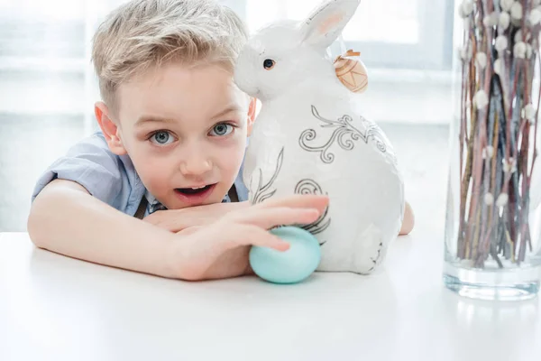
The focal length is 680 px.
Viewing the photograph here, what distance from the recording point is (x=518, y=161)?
0.58 metres

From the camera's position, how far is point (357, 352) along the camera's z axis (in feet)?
1.55

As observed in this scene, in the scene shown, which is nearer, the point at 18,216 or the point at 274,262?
the point at 274,262

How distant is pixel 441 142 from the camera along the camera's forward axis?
80.3 inches

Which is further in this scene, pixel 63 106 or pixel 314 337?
pixel 63 106

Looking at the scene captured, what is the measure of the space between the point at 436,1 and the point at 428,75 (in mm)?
212

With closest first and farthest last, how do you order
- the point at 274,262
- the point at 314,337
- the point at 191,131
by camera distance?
the point at 314,337 → the point at 274,262 → the point at 191,131

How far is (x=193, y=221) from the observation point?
81 centimetres

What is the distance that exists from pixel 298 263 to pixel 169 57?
36cm

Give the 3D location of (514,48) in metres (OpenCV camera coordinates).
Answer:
(0.20, -0.11, 0.56)

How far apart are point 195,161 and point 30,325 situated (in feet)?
1.22

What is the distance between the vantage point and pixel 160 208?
3.52ft

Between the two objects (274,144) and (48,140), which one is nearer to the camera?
(274,144)

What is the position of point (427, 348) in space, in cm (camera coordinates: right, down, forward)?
(11, 12, 48)

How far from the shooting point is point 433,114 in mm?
2033

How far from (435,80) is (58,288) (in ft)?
5.19

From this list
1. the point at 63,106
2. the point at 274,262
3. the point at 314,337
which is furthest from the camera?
the point at 63,106

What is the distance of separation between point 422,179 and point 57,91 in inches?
43.8

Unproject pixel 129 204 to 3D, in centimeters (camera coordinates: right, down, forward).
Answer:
(-23, 4, 109)

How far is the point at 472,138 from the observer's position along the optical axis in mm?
585

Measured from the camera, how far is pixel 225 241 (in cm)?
63

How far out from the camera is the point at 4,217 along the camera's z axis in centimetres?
203

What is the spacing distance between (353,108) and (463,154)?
0.15m
